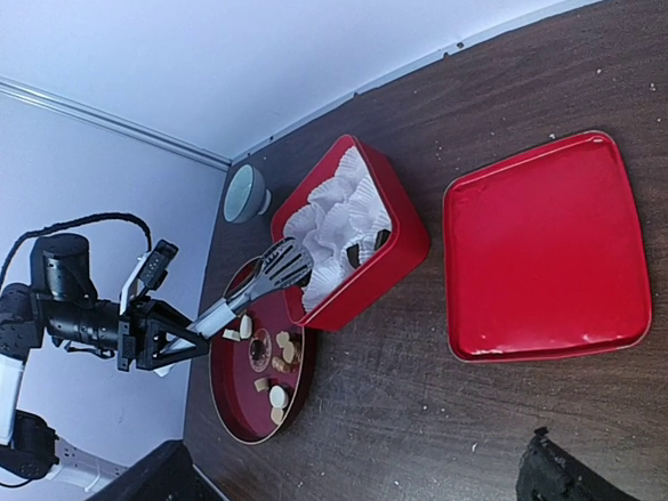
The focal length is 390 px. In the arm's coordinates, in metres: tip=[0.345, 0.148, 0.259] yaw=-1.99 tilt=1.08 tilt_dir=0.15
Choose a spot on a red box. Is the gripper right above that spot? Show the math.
Red box: pixel (405, 250)
Where the gripper would land: (583, 416)
Error right in the image ≈ -0.138 m
Error up in the image ≈ 0.178 m
Image right, in the arm's axes = (cos(yaw), sin(yaw)) = (cos(-1.99), sin(-1.99)) = (-0.407, -0.913)
Image up, in the arm's axes = (-sin(yaw), cos(yaw)) = (0.913, -0.407)
Move = error right × image right + error up × image up = -0.138 × (-0.407, -0.913) + 0.178 × (0.913, -0.407) = (0.219, 0.054) m
Goal = tip + move = (0.345, 0.148) + (0.219, 0.054) = (0.564, 0.202) m
Length of the move = √(0.219² + 0.054²) = 0.226 m
Lined up (within 0.02 m)? 0.226 ≥ 0.02, so no
